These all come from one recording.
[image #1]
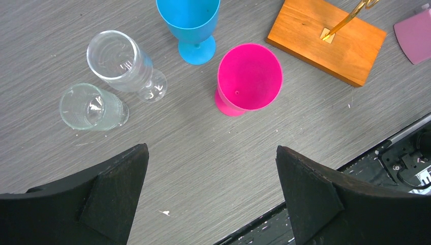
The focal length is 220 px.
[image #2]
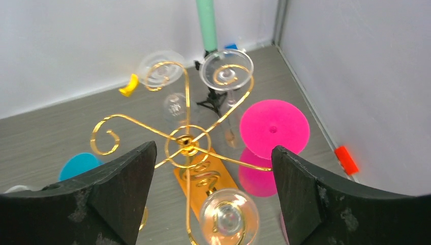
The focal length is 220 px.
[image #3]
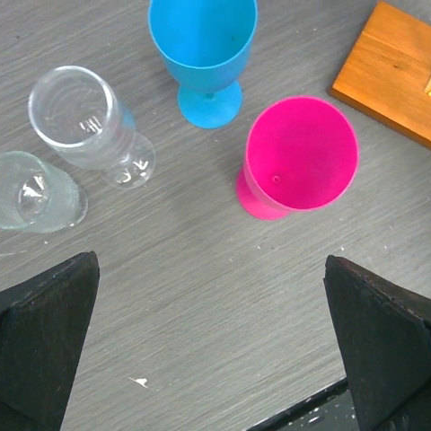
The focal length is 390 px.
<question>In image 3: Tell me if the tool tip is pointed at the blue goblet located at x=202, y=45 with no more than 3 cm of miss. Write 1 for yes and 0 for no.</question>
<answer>0</answer>
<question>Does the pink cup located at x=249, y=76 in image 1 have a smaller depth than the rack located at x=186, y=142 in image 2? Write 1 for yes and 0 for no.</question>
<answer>0</answer>
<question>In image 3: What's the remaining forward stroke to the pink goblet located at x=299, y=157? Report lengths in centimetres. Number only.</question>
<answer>19.4</answer>
